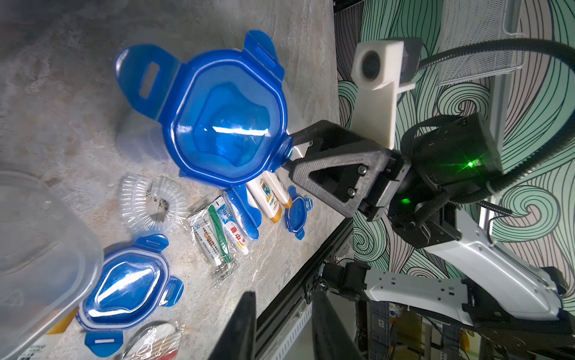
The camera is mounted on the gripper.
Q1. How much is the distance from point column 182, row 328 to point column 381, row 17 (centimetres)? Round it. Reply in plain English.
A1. Between point column 182, row 328 and point column 381, row 17, the distance is 90 centimeters.

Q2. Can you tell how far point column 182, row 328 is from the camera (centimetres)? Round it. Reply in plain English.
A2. The distance from the camera to point column 182, row 328 comes out to 28 centimeters.

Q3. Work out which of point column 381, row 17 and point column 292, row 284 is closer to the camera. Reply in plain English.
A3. Looking at point column 381, row 17 and point column 292, row 284, what sits nearer the lens is point column 292, row 284.

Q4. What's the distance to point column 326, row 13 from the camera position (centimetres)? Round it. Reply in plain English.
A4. In this image, the depth of point column 326, row 13 is roughly 60 centimeters.

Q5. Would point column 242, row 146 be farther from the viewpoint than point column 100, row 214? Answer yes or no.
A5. No

